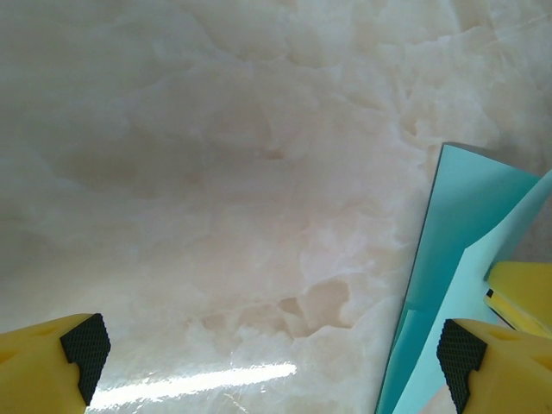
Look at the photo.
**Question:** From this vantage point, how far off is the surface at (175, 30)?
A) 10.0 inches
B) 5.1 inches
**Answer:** B

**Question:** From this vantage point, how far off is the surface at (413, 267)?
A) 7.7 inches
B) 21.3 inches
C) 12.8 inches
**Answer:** A

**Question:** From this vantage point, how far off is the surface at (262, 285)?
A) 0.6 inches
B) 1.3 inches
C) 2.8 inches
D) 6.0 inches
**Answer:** D

